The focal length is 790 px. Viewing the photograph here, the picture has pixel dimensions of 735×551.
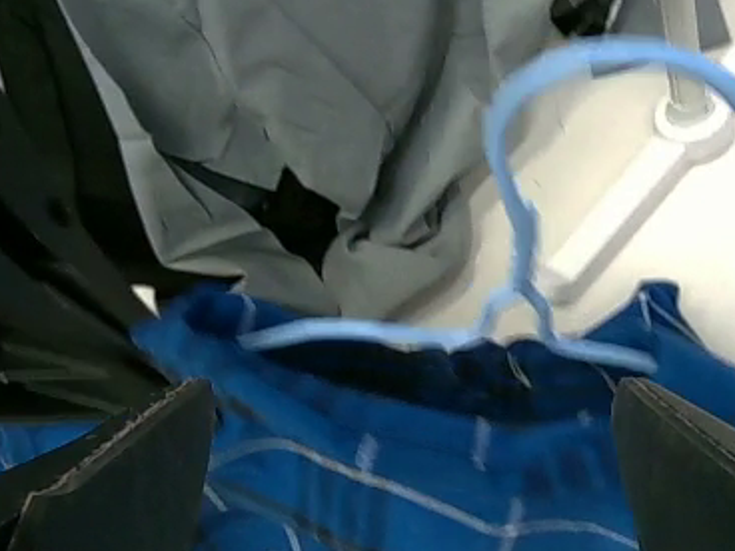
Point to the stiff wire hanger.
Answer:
(524, 252)

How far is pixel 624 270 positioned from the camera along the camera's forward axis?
0.573 m

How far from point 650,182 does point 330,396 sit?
440mm

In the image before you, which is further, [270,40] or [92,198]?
[92,198]

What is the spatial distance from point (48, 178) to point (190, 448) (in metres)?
0.134

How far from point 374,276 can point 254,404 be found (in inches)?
15.85

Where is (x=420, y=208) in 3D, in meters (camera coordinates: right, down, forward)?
(0.042, -0.052, 0.617)

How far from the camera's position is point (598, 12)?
2.252 ft

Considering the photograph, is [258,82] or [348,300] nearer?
[258,82]

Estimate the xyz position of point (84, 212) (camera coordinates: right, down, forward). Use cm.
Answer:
(-21.1, -4.7, 60.0)

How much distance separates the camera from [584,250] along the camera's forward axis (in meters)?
0.572

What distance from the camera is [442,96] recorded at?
64.0cm

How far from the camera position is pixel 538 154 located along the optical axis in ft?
2.156

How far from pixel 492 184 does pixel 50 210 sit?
18.46 inches

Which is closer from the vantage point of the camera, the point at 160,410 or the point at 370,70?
the point at 160,410

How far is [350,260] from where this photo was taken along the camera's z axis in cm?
62.1

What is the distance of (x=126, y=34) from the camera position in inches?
19.32

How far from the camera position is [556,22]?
0.720 metres
